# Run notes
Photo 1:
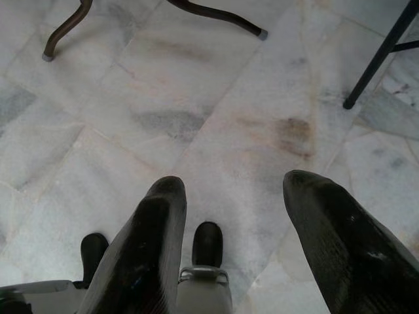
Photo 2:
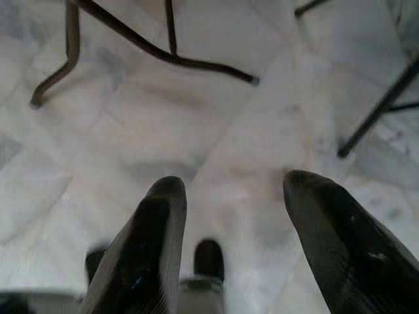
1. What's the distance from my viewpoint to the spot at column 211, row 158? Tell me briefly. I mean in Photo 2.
Approximately 69.7 cm.
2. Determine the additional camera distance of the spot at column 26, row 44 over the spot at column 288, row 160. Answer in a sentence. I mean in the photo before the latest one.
The spot at column 26, row 44 is farther by 12.8 cm.
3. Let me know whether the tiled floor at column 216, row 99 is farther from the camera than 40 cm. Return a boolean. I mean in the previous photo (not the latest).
True
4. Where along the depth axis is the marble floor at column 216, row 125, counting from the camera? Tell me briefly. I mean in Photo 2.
Close to 71.4 cm.
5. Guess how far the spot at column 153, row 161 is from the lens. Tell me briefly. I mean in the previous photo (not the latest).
Around 69.8 cm.
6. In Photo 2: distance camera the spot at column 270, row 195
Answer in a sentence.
That's 67.1 cm.
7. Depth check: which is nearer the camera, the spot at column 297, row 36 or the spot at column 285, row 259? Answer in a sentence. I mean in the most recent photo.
The nearer one is the spot at column 285, row 259.
